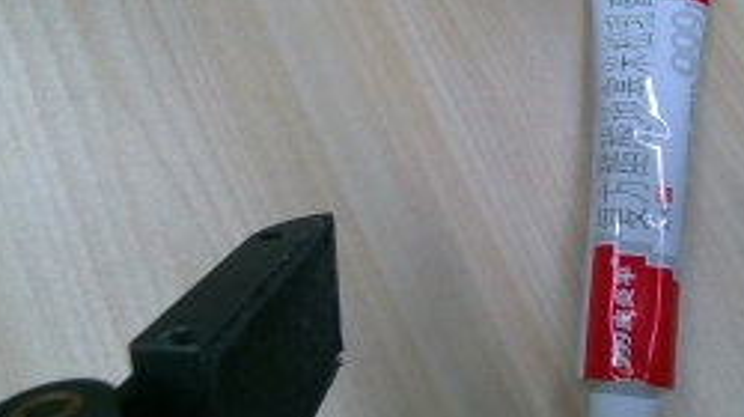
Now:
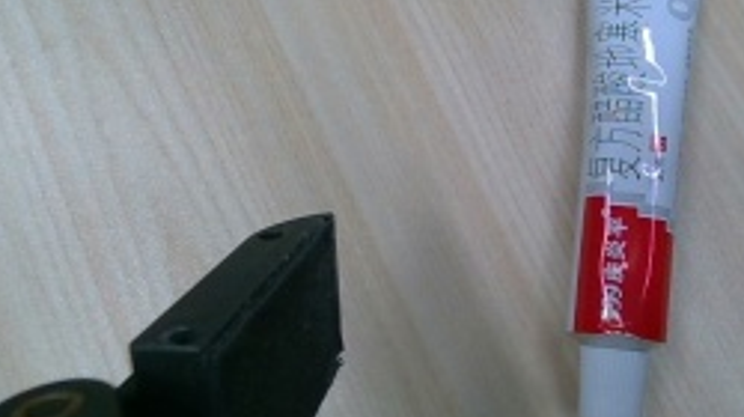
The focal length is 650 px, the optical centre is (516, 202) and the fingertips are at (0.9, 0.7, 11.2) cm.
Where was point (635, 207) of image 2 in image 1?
[643, 256]
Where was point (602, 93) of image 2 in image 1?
[609, 146]
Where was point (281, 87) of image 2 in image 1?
[299, 139]
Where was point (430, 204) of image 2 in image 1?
[430, 223]
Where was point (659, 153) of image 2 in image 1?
[664, 204]
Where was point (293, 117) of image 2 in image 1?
[311, 168]
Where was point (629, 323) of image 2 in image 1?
[639, 370]
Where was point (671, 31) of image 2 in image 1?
[674, 86]
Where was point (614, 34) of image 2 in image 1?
[620, 89]
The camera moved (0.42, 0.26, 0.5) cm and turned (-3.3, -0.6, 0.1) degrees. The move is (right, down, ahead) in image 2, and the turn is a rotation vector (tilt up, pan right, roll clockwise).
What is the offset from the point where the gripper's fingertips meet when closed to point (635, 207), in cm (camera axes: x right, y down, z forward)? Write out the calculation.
Same point in image 1: (643, 256)
Lens distortion: small
Corrected for the turn = (643, 256) rotated by (3.3, 0.6, -0.1) degrees = (650, 218)
Shift in x = 650 − 635 = 15 px
Pixels from centre = 650 − 516 = 134 px
Depth = (focal length × move right − pixels from centre × move ahead) / shift = (650 × 0.42 − 134 × 0.5) / 15 = (273 − 67) / 15 = 206 / 15 = 13.7 cm
Right of the camera = (x − centre x) × depth / focal length = (635 − 516) × 13.7 / 650 = 2.5 cm
Down from the camera = (y − centre y) × depth / focal length = (207 − 202) × 13.7 / 650 = 0.1 cm
Offset = (right, down, depth) − fingertips = (2.5, 0.1, 13.7) − (0.9, 0.7, 11.2) = (1.6, -0.6, 2.5) cm
Between the fingers? no
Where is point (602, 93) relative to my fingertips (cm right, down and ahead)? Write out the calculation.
Same point in image 1: (609, 146)
Lens distortion: small
Corrected for the turn = (609, 146) rotated by (3.3, 0.6, -0.1) degrees = (616, 108)
Shift in y = 108 − 93 = 15 px
Pixels from centre = 108 − 202 = -94 px
Depth = (focal length × move down − pixels from centre × move ahead) / shift = (650 × 0.26 − (-94) × 0.5) / 15 = (169 − (-47)) / 15 = 216 / 15 = 14.4 cm
Right of the camera = (x − centre x) × depth / focal length = (602 − 516) × 14.4 / 650 = 1.9 cm
Down from the camera = (y − centre y) × depth / focal length = (93 − 202) × 14.4 / 650 = -2.4 cm
Offset = (right, down, depth) − fingertips = (1.9, -2.4, 14.4) − (0.9, 0.7, 11.2) = (1.0, -3.1, 3.2) cm
Between the fingers? no
